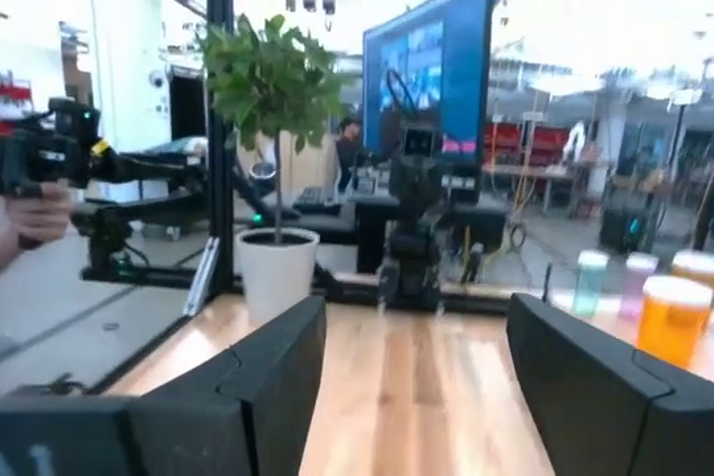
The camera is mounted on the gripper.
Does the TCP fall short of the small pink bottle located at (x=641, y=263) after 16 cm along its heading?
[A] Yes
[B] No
A
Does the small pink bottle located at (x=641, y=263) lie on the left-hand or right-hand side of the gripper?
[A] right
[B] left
A
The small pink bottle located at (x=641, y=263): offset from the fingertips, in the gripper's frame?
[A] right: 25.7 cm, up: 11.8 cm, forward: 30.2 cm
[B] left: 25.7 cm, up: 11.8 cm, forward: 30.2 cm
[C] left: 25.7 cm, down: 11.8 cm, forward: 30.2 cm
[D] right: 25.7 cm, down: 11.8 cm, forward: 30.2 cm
D
